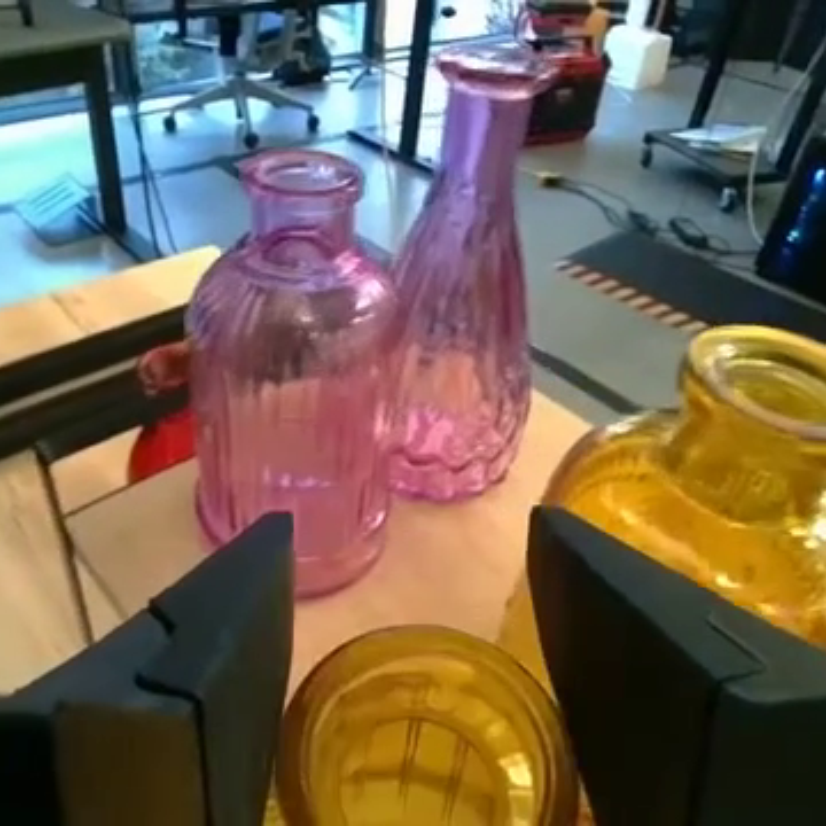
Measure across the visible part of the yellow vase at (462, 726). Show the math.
True size ≈ 3.1 cm
Opposite edges: (283, 726), (563, 726)
Apparent size = 563 - 283 = 280 px
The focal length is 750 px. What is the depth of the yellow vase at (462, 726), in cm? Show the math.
Depth = focal length · true size / apparent size = 750 · 3.1 / 280 = 8.3 cm
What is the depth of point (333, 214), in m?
0.184
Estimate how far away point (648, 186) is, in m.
3.204
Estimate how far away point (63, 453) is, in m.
0.493
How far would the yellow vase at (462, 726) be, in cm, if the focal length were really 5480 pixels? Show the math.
Depth = focal length · true size / apparent size = 5480 · 3.1 / 280 = 60.7 cm
